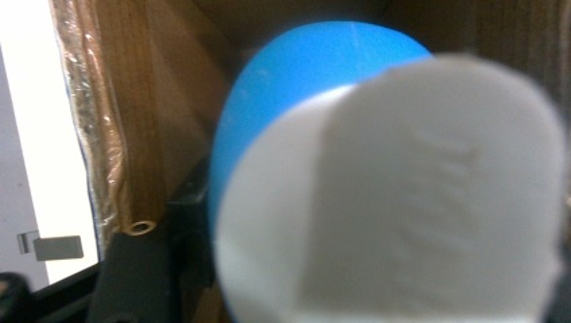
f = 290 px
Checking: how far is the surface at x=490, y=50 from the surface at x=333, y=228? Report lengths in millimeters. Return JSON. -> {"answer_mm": 59}
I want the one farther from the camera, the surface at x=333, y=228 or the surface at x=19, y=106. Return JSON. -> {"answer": "surface at x=19, y=106"}
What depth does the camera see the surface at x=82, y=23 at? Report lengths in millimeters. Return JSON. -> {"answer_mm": 59}
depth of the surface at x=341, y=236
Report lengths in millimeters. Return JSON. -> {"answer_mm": 61}
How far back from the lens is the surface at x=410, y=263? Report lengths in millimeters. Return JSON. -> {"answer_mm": 59}
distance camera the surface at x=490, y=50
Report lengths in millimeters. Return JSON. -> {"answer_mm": 71}
